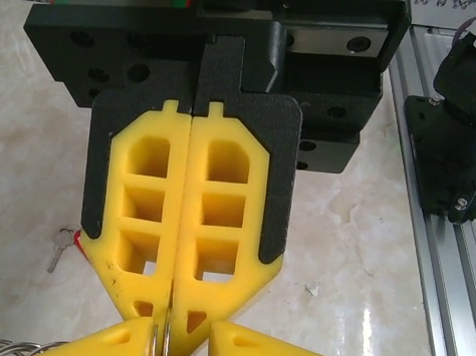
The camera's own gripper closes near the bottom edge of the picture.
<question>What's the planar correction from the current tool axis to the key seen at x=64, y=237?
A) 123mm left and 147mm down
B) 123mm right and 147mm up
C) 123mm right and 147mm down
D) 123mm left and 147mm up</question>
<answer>A</answer>
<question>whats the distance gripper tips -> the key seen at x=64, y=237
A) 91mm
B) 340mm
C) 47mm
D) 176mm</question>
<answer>B</answer>
